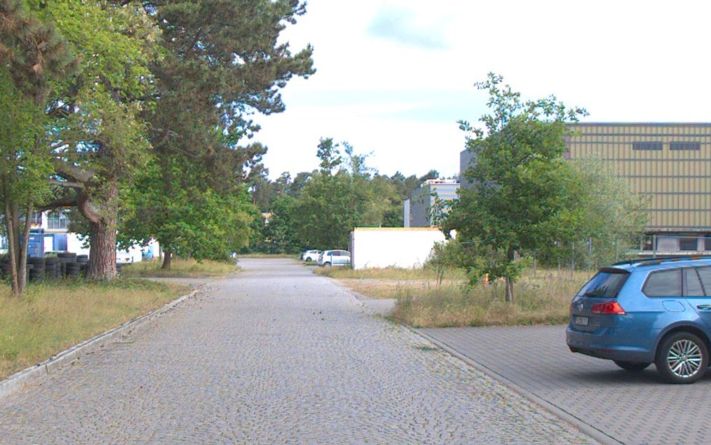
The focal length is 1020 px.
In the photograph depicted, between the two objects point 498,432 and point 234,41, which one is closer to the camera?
point 498,432

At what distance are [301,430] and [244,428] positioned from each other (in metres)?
0.51

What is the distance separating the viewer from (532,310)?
23.1 m

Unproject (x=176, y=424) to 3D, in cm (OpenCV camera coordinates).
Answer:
(-160, 173, 900)

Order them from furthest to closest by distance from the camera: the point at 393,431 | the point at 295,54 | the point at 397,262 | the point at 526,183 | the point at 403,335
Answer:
the point at 397,262
the point at 295,54
the point at 526,183
the point at 403,335
the point at 393,431

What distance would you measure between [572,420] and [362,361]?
4954mm

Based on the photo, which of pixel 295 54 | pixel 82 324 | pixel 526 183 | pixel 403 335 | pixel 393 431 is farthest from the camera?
pixel 295 54

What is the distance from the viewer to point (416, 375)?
13.4 meters

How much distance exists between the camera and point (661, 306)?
13.0m

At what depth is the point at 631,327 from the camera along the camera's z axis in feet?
42.4

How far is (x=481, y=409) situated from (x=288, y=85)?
30.8 meters

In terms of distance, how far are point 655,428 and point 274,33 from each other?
21466 mm

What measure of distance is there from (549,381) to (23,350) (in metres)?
6.98

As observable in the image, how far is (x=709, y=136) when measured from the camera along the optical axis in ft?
255

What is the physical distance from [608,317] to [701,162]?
68539 mm

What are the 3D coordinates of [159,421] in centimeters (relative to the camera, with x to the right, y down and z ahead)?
(-177, 172, 911)

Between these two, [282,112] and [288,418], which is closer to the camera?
[288,418]

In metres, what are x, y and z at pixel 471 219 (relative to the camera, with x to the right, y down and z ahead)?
(2.66, -0.07, 23.89)

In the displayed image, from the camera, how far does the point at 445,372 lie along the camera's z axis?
13838mm

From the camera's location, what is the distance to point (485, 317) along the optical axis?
22725mm

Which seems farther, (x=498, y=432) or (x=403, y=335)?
(x=403, y=335)

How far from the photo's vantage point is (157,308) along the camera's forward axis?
2650cm

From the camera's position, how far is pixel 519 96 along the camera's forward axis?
23.9 metres
